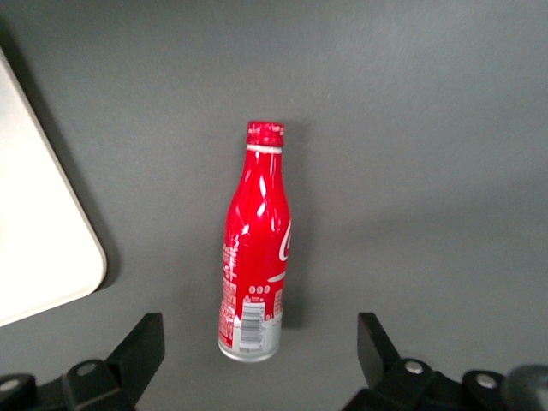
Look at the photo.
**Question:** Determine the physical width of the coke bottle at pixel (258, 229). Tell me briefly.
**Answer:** Probably around 48 mm.

